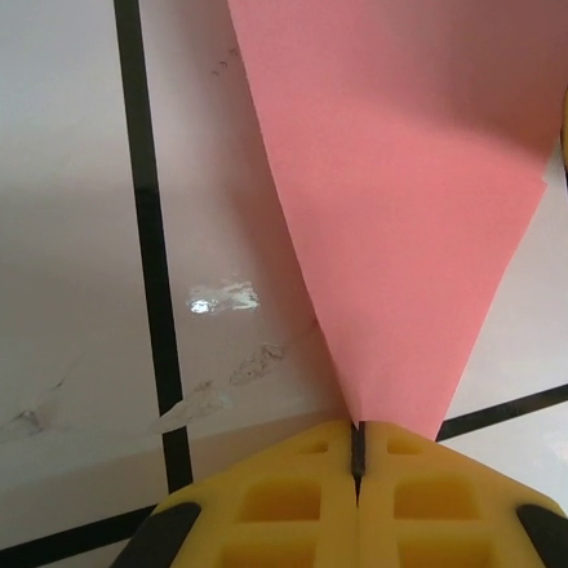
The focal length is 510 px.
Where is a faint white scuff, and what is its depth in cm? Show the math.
Pixel: (205, 300)
Opposite edges: (187, 302), (255, 295)
Apparent size = √((255 − 187)² + (302 − 295)²) = 68 px
Real size ≈ 1.2 cm
Depth = focal length × real size / apparent size = 510 × 1.2 / 68 = 9.0 cm
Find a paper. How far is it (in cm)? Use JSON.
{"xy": [412, 70], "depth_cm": 10.5}
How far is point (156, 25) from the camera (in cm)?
8.7
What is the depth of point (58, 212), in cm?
7.8
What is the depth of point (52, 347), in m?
0.077
